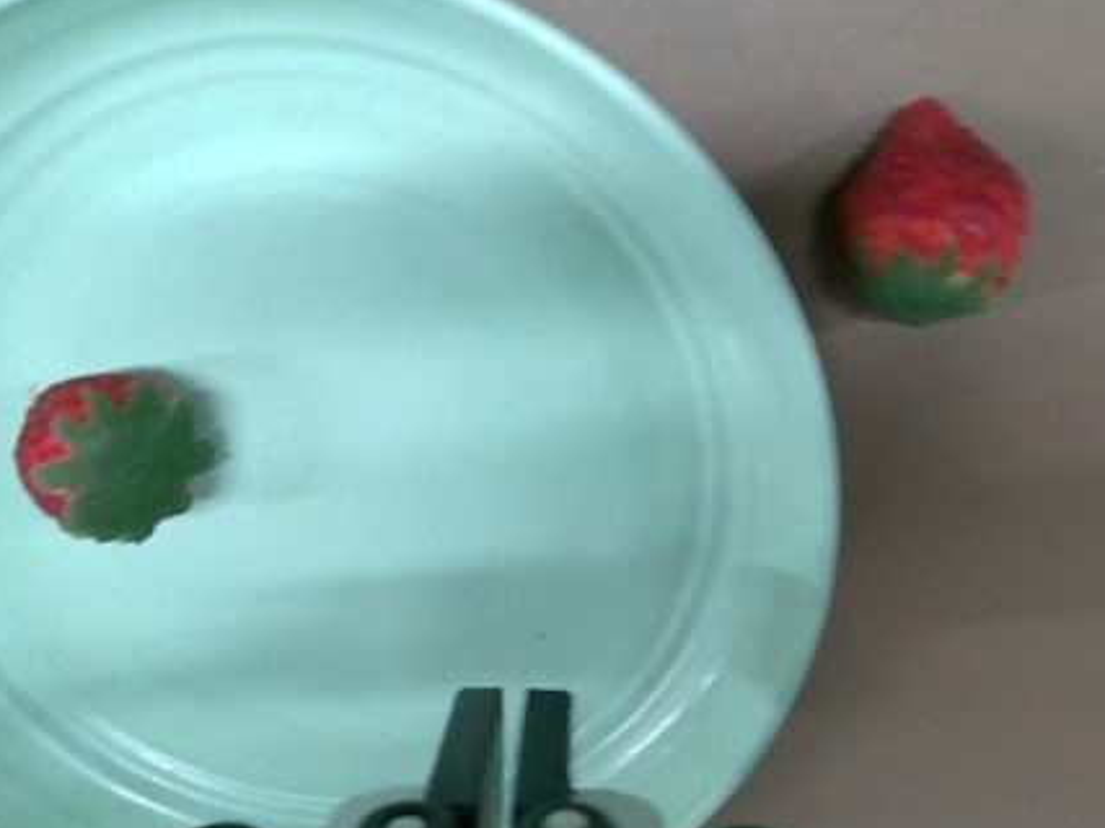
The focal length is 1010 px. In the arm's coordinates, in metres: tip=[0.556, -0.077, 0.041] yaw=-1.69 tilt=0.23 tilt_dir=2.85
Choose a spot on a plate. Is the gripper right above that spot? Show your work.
Plate: at (495, 345)
Where the gripper would land: (531, 616)
Gap right in the picture ≈ -0.006 m
Gap up in the picture ≈ 0.056 m
Picture right, in the arm's axes = (cos(yaw), sin(yaw)) = (cos(-1.69), sin(-1.69)) = (-0.119, -0.993)
Picture up, in the arm's axes = (-sin(yaw), cos(yaw)) = (0.993, -0.119)
Move = gap right × picture right + gap up × picture up = -0.006 × (-0.119, -0.993) + 0.056 × (0.993, -0.119) = (0.056, -0.001) m
New position = tip + move = (0.556, -0.077) + (0.056, -0.001) = (0.612, -0.078) m
Distance to move = √(0.056² + (-0.001)²) = 0.056 m
Lined up (within 0.02 m)? 0.056 ≥ 0.02, so no
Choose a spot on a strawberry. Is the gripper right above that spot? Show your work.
Strawberry: at (109, 448)
Where the gripper would land: (531, 616)
Gap right in the picture ≈ -0.075 m
Gap up in the picture ≈ 0.042 m
Picture right, in the arm's axes = (cos(yaw), sin(yaw)) = (cos(-1.69), sin(-1.69)) = (-0.119, -0.993)
Picture up, in the arm's axes = (-sin(yaw), cos(yaw)) = (0.993, -0.119)
Move = gap right × picture right + gap up × picture up = -0.075 × (-0.119, -0.993) + 0.042 × (0.993, -0.119) = (0.051, 0.069) m
New position = tip + move = (0.556, -0.077) + (0.051, 0.069) = (0.607, -0.008) m
Distance to move = √(0.051² + 0.069²) = 0.086 m
Lined up (within 0.02 m)? 0.086 ≥ 0.02, so no
